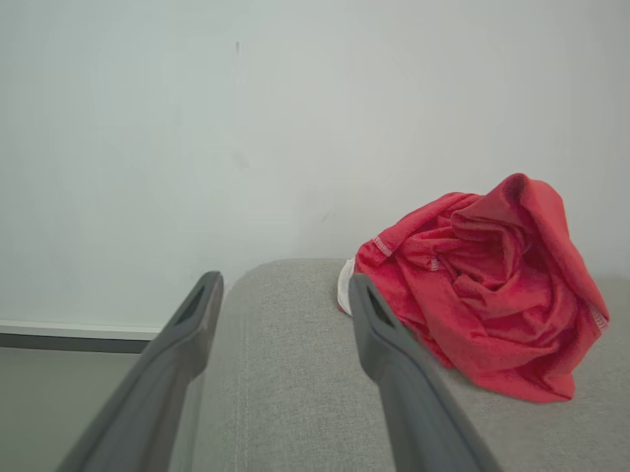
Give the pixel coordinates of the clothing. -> [285, 281]
